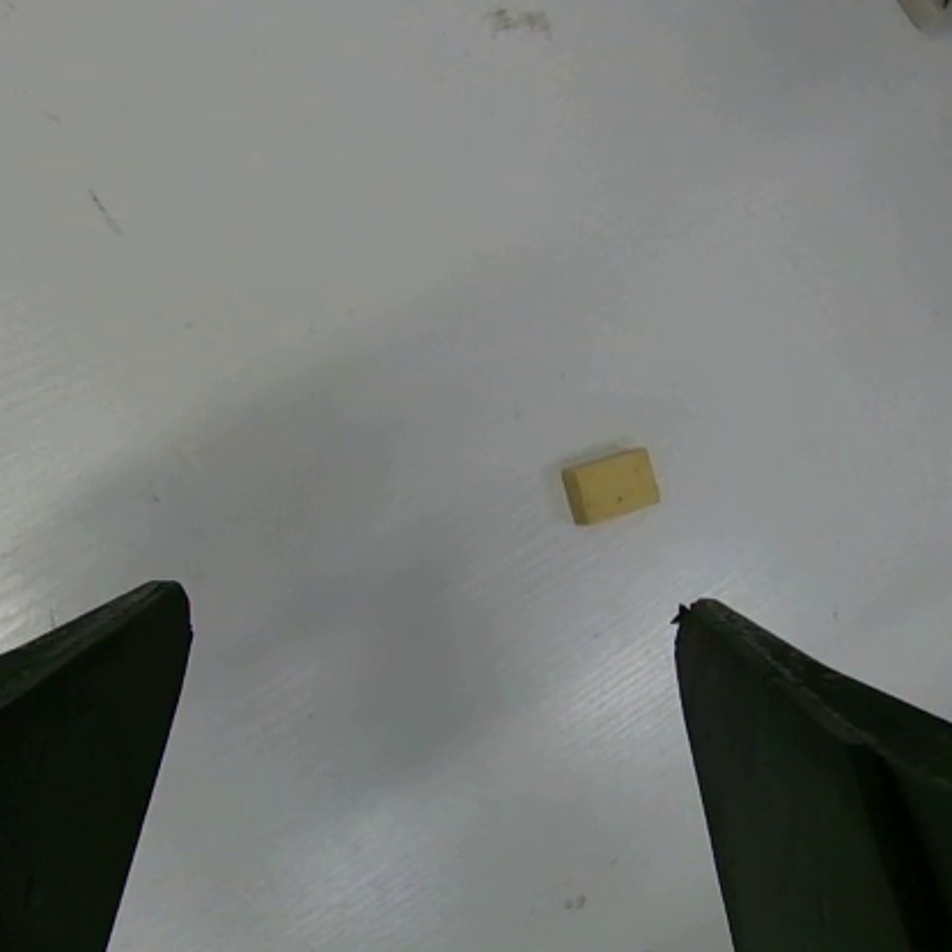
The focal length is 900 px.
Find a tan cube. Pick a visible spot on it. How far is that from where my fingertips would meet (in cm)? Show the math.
Where the fingertips would meet: pixel (426, 611), depth: about 14.9 cm
Tan cube: pixel (609, 489), depth: about 33.7 cm
Forward = object depth - fingertip depth = 33.7 - 14.9 = 18.8 cm
Right of the fingertips: about 6.0 cm
Down from the fingertips: about -2.5 cm
Total distance = sqrt(forward^2 + right^2 + down^2) = sqrt(18.8^2 + 6.0^2 + (-2.5)^2) = 19.9 cm
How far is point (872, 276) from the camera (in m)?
0.400
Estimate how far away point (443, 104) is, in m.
0.332
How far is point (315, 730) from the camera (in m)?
0.306
